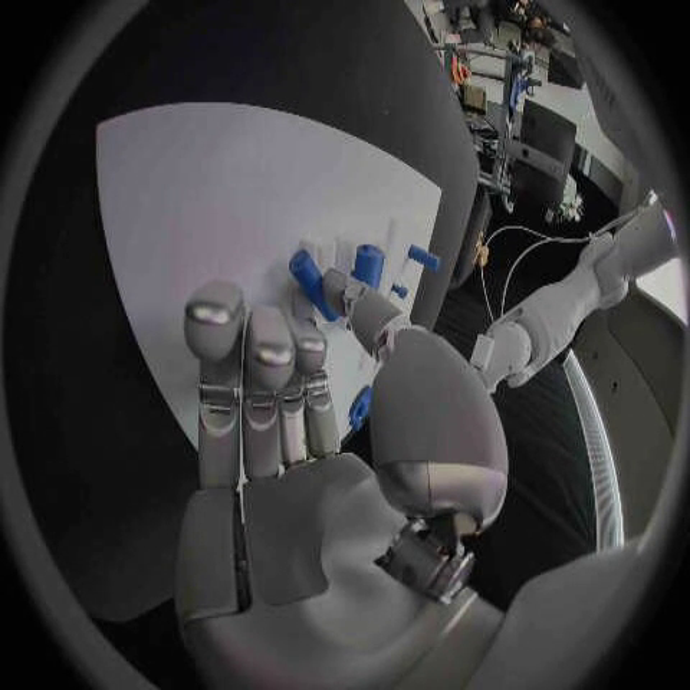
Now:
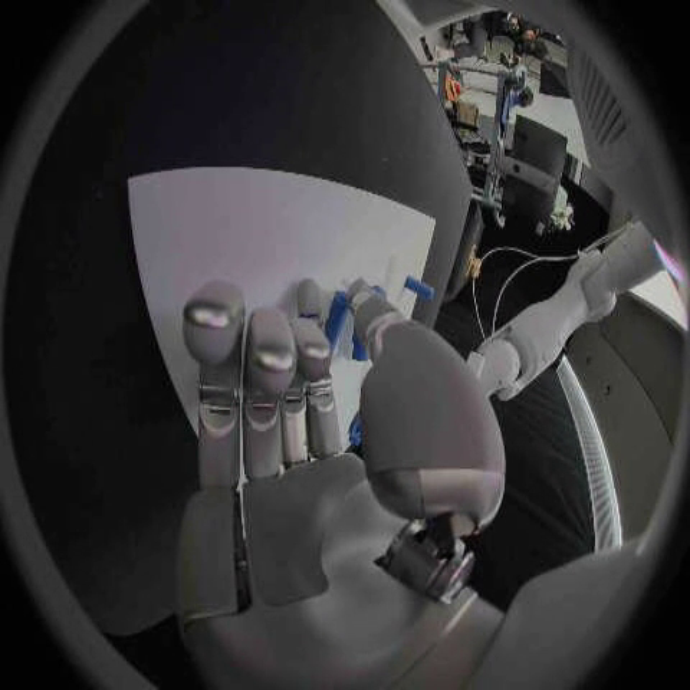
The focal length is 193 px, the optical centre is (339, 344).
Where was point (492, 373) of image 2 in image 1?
[501, 358]
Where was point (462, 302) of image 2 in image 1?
[469, 291]
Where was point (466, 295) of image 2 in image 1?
[474, 283]
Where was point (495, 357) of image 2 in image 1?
[505, 340]
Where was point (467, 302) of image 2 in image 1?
[475, 291]
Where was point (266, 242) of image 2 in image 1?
[247, 182]
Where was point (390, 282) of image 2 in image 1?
[391, 248]
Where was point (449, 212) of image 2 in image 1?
[456, 180]
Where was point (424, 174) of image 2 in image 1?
[429, 138]
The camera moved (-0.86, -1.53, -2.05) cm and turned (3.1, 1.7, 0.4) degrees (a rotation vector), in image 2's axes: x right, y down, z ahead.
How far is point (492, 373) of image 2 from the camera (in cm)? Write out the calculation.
Match in image 1: (501, 358)
Lens distortion: too large to triangulate
Depth by eye ≈ 31.7 cm
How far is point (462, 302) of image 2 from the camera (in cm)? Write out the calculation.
Match in image 1: (469, 291)
Lens distortion: too large to triangulate
Depth by eye ≈ 249.7 cm
